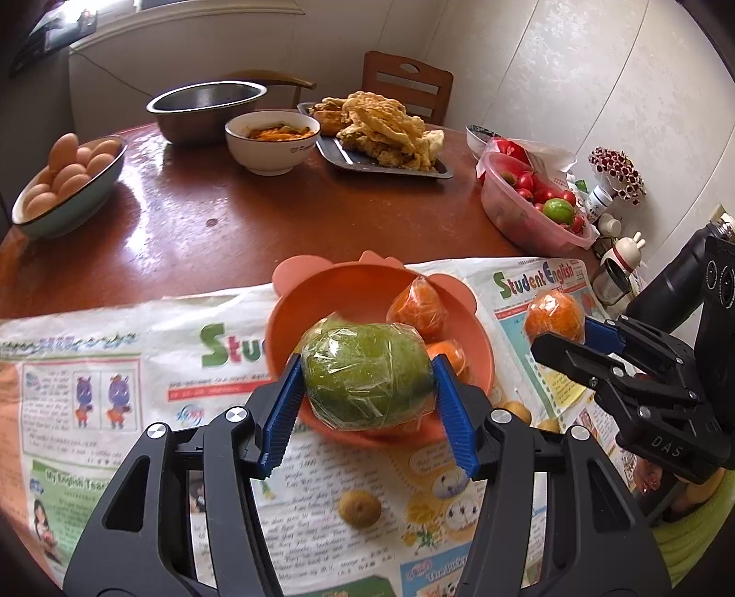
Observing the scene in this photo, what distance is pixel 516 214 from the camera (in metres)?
0.316

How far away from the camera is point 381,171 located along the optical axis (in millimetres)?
335

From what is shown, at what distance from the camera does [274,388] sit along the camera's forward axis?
3.59 inches

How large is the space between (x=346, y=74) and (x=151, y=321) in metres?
1.240

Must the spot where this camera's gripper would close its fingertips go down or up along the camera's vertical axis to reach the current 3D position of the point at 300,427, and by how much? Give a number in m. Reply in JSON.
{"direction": "down", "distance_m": 0.046}

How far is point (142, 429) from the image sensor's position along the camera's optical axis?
0.392 feet

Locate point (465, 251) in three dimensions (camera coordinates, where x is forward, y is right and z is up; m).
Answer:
(0.310, 0.113, 0.049)

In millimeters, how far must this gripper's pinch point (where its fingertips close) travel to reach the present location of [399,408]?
38

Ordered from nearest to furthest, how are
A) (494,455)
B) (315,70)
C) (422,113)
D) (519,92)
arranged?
(494,455)
(519,92)
(315,70)
(422,113)

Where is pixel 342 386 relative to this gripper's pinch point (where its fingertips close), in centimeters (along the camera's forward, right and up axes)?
(-3.9, -0.8, 0.4)

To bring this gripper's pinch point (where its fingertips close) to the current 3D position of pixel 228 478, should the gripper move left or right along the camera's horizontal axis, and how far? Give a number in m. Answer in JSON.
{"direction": "left", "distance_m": 0.033}

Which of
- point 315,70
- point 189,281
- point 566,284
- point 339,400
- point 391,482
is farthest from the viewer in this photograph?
point 315,70

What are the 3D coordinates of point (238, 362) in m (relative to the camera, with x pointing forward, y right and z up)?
(0.166, -0.083, -0.044)

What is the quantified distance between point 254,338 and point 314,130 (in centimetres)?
25.8

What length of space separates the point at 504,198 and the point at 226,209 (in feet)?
1.076

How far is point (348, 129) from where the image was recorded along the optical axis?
1.138 ft

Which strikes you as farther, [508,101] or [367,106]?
[508,101]

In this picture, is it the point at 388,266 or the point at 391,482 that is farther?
the point at 388,266

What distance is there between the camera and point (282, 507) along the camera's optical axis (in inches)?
4.81

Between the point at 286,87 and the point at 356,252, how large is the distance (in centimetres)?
101.1

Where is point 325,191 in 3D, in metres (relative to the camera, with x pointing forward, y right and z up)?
(0.310, -0.048, 0.119)

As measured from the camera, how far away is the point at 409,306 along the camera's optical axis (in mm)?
193

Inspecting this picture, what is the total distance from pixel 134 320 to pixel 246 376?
3.91 inches

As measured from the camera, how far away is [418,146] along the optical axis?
1.280 ft

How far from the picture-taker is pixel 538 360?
4.94 inches

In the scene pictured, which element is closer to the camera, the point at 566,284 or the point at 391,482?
the point at 391,482

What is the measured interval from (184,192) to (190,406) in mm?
236
